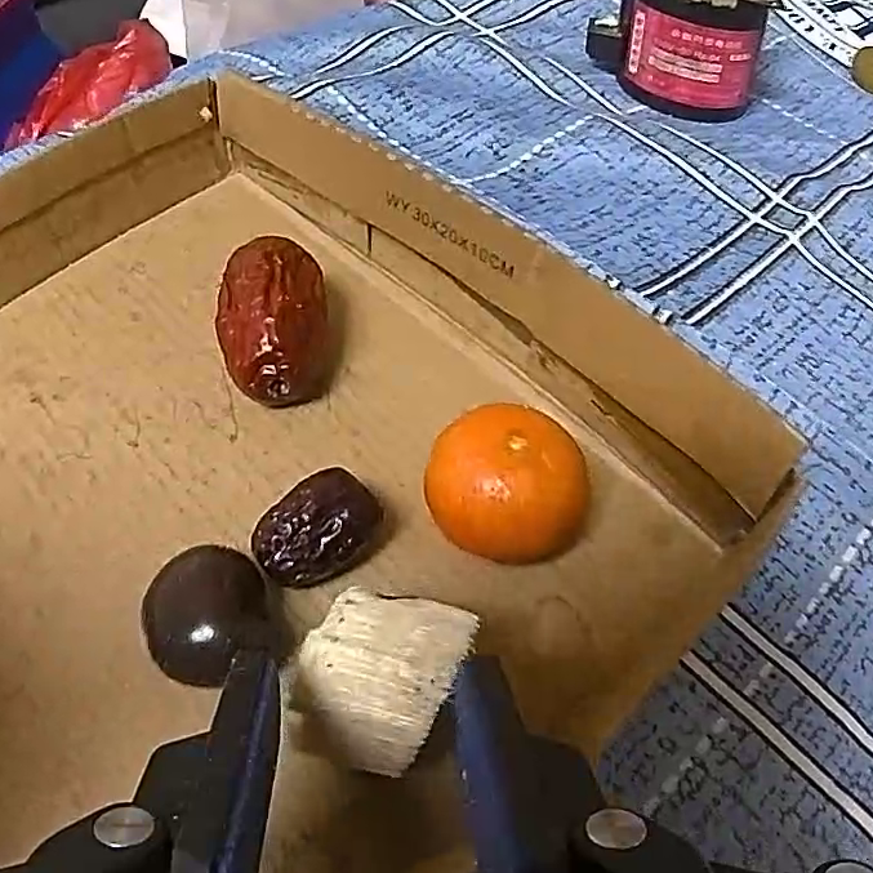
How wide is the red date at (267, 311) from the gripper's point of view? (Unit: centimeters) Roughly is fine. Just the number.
3

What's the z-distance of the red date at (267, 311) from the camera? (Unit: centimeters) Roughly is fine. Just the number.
18

